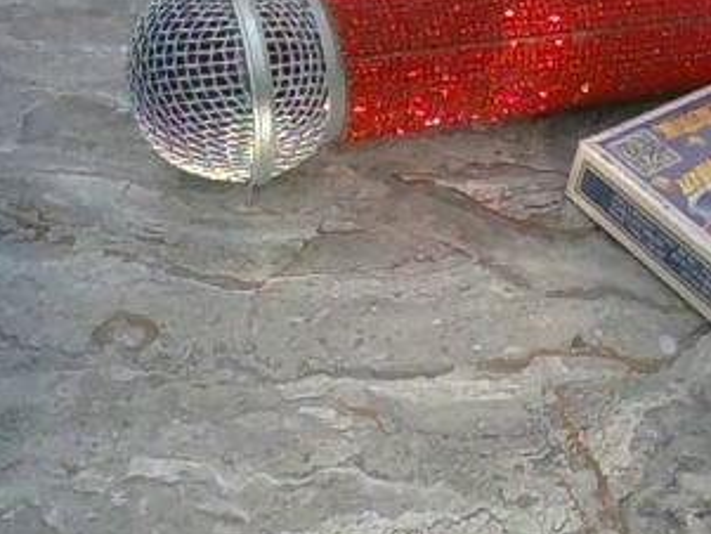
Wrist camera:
<question>Along the viewing direction, how far away is pixel (473, 480), in meters? Return JSON.</question>
<answer>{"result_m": 0.186}</answer>
<question>Along the viewing direction, how far away is pixel (374, 20), in meters? Return JSON.</question>
<answer>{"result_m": 0.225}</answer>
<question>Along the viewing direction, how far away is pixel (405, 17), in meters? Return JSON.</question>
<answer>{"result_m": 0.228}</answer>
<question>Along the viewing direction, how far away is pixel (504, 209), in meters? Return JSON.</question>
<answer>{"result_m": 0.242}</answer>
<question>Along the viewing direction, how far away is pixel (95, 131), in meters? Return JSON.</question>
<answer>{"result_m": 0.255}</answer>
<question>Along the viewing direction, how far away is pixel (646, 256), in meters? Return JSON.</question>
<answer>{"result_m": 0.226}</answer>
<question>Let me know the depth of pixel (258, 530). In meters, please. Return JSON.</question>
<answer>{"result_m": 0.176}</answer>
